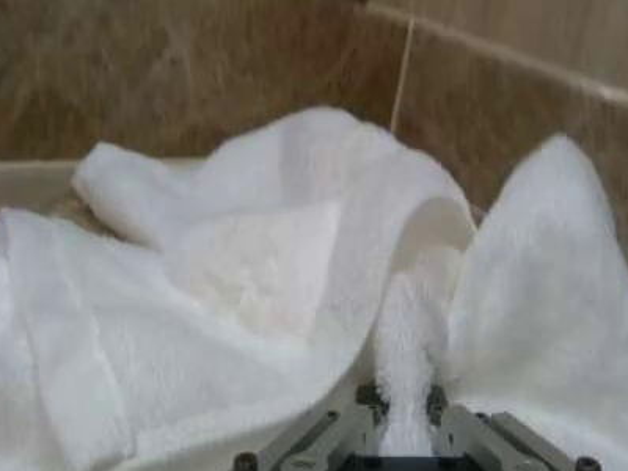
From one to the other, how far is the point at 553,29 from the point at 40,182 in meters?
0.402

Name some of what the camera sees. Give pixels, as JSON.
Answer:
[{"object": "towel", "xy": [256, 288]}]

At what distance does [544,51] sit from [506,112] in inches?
2.02

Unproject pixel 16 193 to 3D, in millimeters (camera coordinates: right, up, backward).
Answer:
(-169, 18, -316)

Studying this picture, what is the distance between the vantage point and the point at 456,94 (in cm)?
48.2

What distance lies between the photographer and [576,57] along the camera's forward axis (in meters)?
0.411

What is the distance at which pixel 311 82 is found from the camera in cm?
45.6

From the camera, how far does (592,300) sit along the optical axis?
19.2 cm

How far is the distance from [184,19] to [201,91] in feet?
0.134

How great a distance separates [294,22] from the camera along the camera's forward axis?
1.408 feet

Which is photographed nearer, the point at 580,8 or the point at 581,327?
the point at 581,327

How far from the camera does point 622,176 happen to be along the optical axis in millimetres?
376

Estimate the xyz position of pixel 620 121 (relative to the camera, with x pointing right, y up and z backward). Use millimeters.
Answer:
(243, 68, -376)

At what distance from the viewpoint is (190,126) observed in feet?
1.293

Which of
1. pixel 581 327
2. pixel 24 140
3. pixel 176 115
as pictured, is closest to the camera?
pixel 581 327

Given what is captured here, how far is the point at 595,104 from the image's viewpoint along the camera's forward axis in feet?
1.278

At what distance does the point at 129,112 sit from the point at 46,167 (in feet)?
0.190
